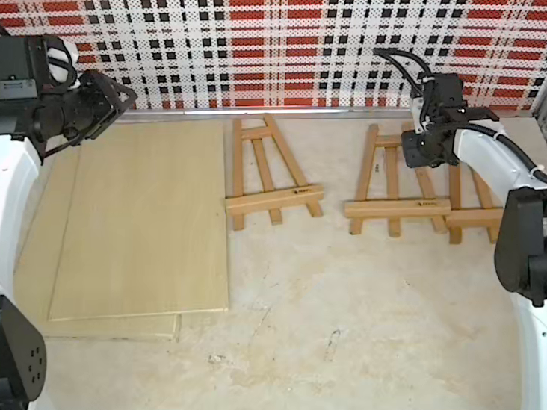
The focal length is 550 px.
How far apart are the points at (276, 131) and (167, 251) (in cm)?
35.8
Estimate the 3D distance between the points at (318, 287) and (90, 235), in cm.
42.9
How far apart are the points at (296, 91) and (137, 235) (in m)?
0.499
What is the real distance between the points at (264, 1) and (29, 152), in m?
0.636
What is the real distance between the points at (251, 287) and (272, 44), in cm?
50.8
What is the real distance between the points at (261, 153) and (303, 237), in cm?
21.3
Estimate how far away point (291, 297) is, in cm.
95.3
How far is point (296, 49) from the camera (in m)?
1.163
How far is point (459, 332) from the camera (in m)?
0.916
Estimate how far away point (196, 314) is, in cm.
92.6
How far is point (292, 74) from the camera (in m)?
1.231
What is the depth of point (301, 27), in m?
1.120
